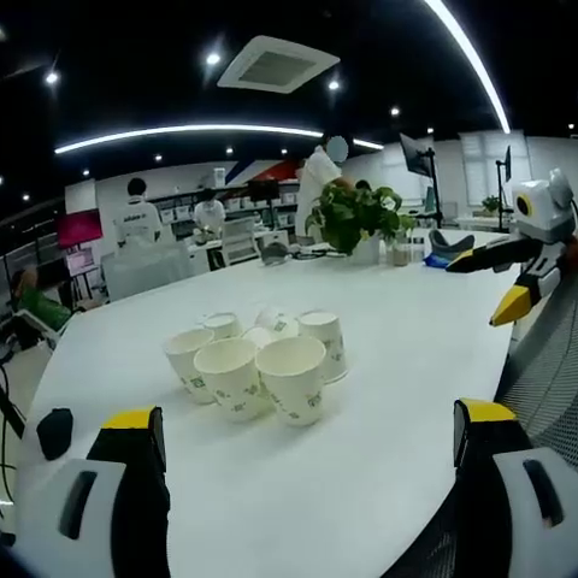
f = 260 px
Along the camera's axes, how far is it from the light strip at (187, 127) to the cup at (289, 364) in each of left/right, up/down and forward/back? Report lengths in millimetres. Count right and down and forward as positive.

(+1809, +2544, -2711)

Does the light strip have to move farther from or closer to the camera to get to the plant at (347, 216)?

closer

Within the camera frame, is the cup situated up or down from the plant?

down

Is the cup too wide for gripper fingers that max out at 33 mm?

yes

